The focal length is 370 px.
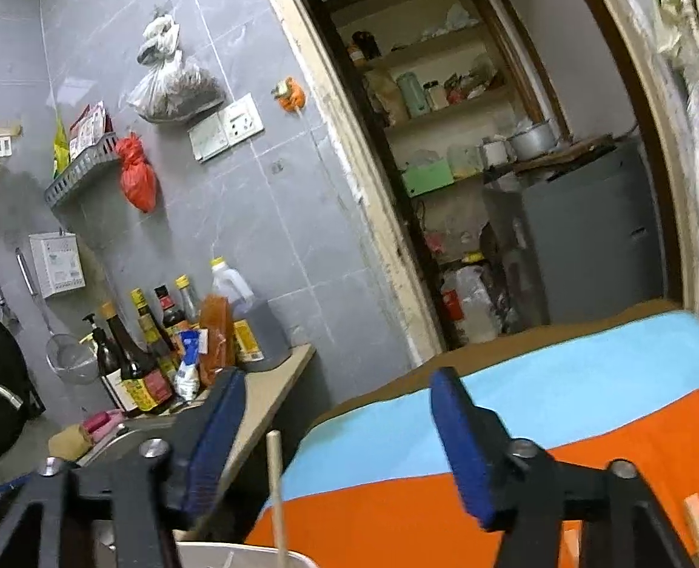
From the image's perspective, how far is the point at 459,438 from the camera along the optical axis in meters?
0.088

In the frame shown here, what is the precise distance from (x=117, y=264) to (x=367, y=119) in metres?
1.121

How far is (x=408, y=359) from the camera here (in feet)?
2.592

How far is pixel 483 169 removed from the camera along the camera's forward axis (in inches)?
69.49

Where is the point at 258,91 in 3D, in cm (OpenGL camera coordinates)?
(-18.4, 39.6, -67.6)

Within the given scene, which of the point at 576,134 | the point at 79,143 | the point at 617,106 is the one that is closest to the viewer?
the point at 79,143

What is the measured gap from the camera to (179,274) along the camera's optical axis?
2.750 feet

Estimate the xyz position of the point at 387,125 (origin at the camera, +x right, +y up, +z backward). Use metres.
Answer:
(0.205, 0.826, -1.815)

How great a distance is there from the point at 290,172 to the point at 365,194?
156mm

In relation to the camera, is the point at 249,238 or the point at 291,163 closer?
the point at 291,163

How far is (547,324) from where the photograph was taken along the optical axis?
112.3 centimetres

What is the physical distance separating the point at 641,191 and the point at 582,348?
0.922 meters

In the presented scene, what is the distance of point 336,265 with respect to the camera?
75.8 cm

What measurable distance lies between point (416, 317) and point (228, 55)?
0.694 metres

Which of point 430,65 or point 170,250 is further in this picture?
point 430,65

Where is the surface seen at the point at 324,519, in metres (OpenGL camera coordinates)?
(-0.022, -0.223, -0.302)

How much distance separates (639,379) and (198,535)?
53.2cm

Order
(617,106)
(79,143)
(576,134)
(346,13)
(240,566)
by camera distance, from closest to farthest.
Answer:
1. (240,566)
2. (79,143)
3. (617,106)
4. (576,134)
5. (346,13)

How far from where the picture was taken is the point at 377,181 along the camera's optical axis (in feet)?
2.416

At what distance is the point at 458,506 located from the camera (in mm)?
265

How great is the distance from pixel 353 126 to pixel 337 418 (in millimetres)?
544

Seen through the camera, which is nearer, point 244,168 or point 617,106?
point 244,168

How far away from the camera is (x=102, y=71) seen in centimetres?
71.9
